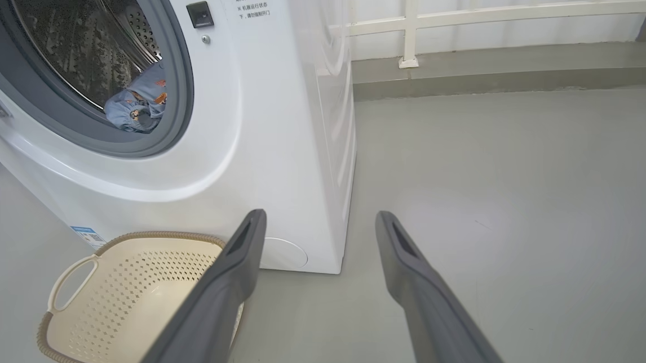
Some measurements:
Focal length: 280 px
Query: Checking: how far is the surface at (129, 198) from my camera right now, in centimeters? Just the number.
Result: 45.0
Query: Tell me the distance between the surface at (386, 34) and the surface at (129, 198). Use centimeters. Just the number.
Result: 104.9
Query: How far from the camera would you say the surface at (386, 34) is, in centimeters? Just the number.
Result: 107.3
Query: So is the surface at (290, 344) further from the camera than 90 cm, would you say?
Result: No.
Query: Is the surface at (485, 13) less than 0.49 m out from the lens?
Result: No.
